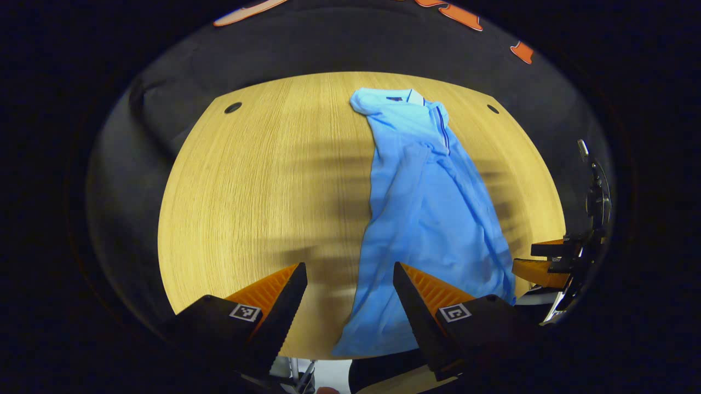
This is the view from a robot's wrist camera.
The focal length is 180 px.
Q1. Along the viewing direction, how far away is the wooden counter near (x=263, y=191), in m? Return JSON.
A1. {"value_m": 0.267}

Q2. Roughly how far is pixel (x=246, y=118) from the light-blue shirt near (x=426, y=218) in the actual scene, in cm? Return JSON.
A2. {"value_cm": 49.5}

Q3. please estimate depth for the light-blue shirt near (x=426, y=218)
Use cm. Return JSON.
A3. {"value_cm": 24.2}

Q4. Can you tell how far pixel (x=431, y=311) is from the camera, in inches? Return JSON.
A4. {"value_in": 2.8}

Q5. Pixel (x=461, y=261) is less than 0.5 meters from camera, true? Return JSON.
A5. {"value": true}

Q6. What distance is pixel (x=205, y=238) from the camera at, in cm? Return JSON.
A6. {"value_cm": 22.9}

